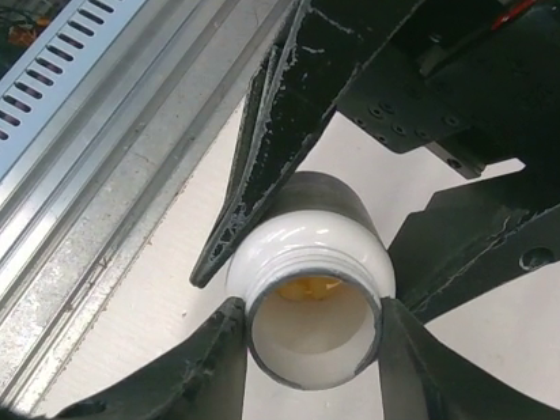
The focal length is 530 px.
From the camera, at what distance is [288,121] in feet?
0.443

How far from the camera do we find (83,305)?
0.303 metres

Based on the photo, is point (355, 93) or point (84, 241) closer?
point (355, 93)

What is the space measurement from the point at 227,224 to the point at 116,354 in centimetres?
17.5

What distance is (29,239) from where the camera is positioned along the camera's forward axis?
311 mm

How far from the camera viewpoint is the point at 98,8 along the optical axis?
1.198 feet

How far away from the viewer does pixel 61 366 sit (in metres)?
0.290

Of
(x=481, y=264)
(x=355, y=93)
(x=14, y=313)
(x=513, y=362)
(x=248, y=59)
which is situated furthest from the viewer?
(x=248, y=59)

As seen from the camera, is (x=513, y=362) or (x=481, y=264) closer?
(x=481, y=264)

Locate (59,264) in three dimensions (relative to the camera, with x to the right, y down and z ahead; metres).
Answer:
(-0.125, 0.031, 0.309)

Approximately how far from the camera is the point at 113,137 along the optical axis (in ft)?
1.110

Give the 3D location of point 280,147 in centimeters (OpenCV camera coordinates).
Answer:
(0.0, -1.6, 13.9)

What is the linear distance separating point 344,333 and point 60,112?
265mm

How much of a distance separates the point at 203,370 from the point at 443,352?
0.150 ft

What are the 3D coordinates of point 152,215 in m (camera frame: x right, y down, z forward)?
(-0.076, 0.004, 0.324)

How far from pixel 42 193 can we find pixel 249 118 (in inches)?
7.39

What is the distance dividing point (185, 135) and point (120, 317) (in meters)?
0.120

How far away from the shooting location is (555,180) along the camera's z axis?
134mm

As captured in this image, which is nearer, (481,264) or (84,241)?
(481,264)

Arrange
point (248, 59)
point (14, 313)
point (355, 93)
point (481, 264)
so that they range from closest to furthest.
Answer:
point (481, 264)
point (355, 93)
point (14, 313)
point (248, 59)

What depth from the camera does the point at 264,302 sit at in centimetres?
14.2

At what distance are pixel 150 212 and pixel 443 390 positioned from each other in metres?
0.267

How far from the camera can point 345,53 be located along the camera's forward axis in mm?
119
